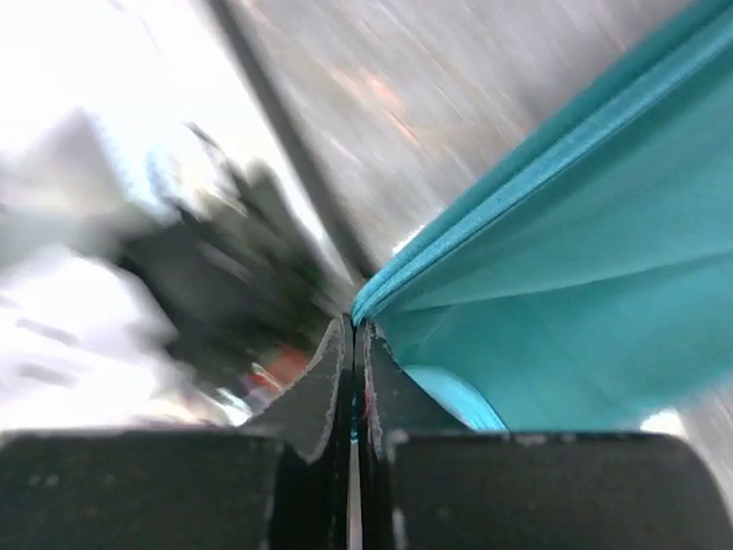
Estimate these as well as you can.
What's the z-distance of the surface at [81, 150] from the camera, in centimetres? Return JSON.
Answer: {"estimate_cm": 43.9}
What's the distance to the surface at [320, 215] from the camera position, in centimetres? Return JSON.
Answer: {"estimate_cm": 35.5}
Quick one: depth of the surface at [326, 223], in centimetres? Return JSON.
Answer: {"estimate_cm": 35.3}
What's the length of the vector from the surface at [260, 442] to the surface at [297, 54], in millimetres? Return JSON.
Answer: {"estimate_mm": 363}
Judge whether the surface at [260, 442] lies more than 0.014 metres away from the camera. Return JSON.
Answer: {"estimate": true}
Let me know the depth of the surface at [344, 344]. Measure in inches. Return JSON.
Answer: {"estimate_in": 4.9}
